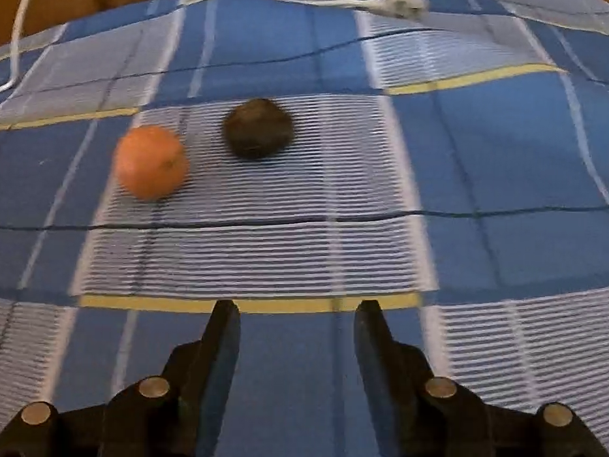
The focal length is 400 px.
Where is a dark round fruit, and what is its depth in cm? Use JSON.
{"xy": [256, 129], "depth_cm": 21.9}
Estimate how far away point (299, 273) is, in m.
0.179
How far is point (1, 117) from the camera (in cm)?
29.1
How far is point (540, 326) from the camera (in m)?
0.148
